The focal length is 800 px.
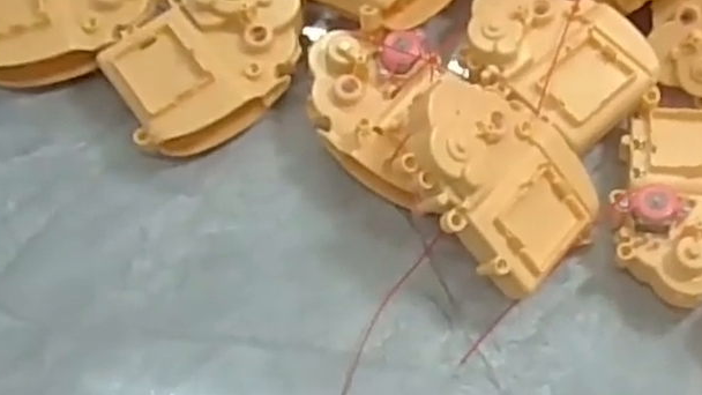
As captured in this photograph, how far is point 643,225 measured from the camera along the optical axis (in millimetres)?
351

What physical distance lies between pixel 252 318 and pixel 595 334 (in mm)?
160

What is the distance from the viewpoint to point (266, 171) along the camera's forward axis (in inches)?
16.26

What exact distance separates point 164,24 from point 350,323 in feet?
0.576

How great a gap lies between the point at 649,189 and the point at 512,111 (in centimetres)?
7.4

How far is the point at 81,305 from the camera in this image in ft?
1.309

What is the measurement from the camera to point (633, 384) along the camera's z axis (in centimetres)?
35.8

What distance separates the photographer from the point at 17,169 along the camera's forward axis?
0.429 meters

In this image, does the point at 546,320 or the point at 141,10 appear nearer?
the point at 546,320

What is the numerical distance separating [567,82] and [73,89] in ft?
0.829

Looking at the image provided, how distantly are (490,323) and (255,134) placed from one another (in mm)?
153

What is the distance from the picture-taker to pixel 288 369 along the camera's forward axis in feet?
1.228

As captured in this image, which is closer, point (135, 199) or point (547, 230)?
point (547, 230)

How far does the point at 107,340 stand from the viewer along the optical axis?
39.1 centimetres

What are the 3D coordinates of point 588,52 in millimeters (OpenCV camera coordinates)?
(118, -72, 381)

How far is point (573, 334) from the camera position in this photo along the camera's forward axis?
36.9 cm

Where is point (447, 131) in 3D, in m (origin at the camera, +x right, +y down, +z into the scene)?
(0.042, -0.028, 0.338)

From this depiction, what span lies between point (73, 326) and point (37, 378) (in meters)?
0.026

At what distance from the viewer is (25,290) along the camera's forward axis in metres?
0.405

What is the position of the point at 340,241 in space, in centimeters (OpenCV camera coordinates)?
(-0.3, 2.1, 39.4)
